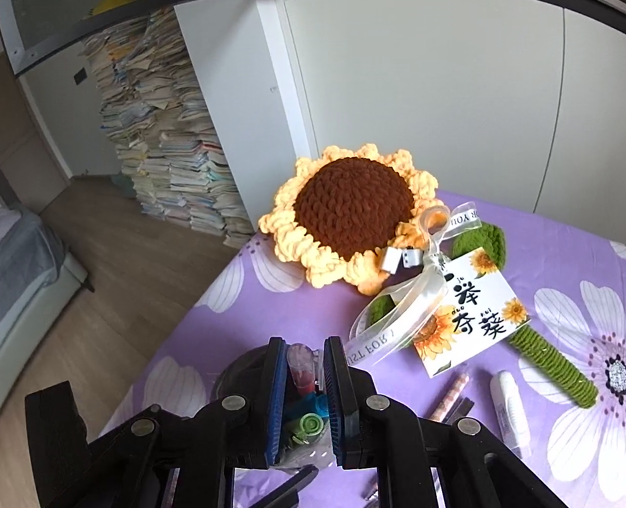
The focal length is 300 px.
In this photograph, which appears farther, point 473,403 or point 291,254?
point 291,254

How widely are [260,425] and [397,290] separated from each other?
187 millimetres

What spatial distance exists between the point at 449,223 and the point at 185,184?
3.500 feet

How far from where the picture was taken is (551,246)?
290 mm

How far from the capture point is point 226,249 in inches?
46.30

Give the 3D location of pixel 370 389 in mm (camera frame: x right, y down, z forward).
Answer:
(18, 42, 85)

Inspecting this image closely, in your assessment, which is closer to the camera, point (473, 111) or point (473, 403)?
point (473, 403)

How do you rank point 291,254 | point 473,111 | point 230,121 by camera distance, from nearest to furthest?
point 291,254 < point 473,111 < point 230,121

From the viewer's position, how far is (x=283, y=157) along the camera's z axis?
0.68 metres

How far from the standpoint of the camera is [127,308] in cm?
104.0

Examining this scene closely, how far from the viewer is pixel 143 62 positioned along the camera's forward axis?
724mm

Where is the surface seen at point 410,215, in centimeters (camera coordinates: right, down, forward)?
(10.2, -4.1, 30.1)

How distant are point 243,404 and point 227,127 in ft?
2.38

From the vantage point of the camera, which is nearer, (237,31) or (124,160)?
(237,31)

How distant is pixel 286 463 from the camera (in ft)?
0.40

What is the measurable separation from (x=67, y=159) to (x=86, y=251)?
6.796 ft

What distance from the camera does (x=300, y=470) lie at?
0.15 meters

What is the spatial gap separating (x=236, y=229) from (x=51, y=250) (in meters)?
0.84

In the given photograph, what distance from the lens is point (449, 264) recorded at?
26.1 cm

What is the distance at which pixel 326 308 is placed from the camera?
0.976ft

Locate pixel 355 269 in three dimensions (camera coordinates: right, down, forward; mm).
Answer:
(41, 15, 285)

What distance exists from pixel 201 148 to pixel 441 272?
3.056 ft

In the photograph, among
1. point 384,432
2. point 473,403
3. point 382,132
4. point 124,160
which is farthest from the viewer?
point 124,160
